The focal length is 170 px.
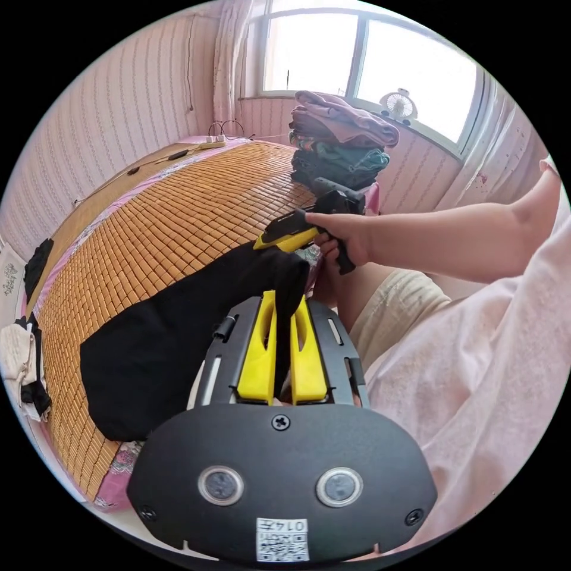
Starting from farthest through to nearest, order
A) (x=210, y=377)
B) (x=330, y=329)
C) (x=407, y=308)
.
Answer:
(x=407, y=308)
(x=330, y=329)
(x=210, y=377)

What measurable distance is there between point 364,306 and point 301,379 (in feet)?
0.703

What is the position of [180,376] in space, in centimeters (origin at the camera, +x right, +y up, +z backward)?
(-18.2, -14.3, -22.6)

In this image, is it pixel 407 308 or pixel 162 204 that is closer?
pixel 407 308

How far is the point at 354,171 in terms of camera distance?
16.65 inches

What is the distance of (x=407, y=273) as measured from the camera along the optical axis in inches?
8.78

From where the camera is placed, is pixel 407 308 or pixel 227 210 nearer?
pixel 407 308

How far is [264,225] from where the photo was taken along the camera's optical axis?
16.74 inches

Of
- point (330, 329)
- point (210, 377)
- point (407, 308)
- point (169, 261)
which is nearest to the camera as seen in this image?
point (210, 377)

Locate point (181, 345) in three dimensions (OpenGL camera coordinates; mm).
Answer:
(-187, -94, -248)

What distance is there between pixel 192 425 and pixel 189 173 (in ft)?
3.110

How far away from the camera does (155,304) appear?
10.77 inches

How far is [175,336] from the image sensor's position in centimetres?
25.2

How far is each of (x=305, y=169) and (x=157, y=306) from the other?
61.2 cm

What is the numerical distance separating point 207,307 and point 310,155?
1.854 feet

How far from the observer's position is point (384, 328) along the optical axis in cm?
20.0

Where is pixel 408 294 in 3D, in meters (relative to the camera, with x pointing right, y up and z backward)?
(0.167, -0.005, -0.198)

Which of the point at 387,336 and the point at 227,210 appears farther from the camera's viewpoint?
the point at 227,210

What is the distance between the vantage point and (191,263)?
0.353m

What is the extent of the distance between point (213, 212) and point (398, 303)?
525 mm

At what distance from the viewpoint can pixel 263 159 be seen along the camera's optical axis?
68.7 centimetres

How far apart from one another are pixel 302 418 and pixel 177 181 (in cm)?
91.7

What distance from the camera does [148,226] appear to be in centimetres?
41.8
